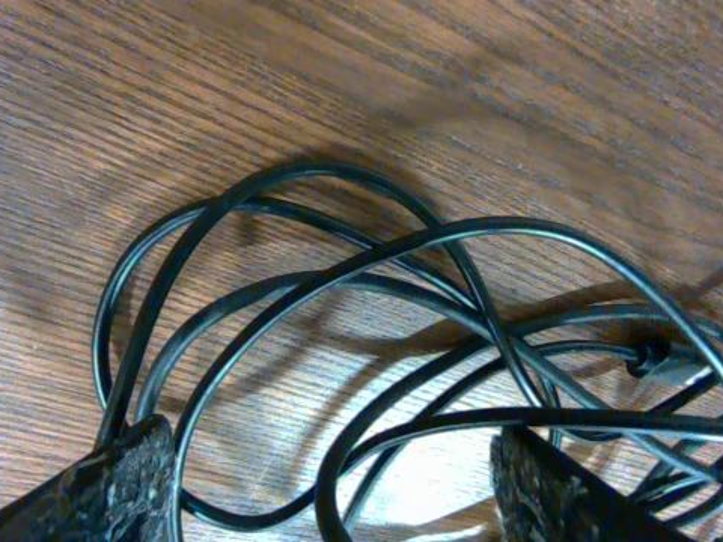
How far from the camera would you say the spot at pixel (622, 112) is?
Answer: 11.9 cm
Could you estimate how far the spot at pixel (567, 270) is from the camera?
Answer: 13.0 cm
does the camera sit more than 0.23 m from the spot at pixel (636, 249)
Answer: no
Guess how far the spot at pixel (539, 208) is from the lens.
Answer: 12.2 cm
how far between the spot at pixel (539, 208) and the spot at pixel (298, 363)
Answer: 7.1 cm
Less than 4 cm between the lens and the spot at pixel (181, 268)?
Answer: no
